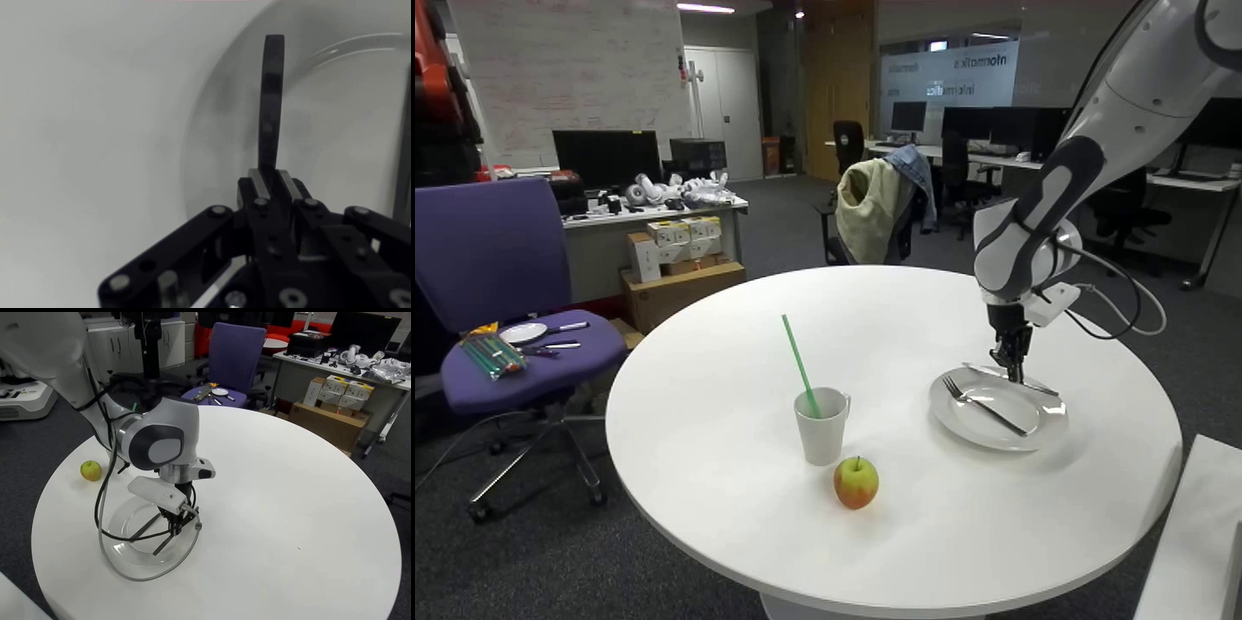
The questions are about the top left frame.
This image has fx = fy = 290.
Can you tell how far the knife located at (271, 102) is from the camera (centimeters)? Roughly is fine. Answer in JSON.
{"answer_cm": 17}
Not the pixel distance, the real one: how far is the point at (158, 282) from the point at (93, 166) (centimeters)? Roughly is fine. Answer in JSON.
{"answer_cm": 16}
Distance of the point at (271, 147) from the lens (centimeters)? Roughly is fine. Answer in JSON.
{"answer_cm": 17}
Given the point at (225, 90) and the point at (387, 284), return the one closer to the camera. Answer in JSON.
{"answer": "point at (387, 284)"}
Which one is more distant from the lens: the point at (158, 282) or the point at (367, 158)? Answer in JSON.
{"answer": "point at (367, 158)"}
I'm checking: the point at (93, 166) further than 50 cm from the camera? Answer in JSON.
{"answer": false}
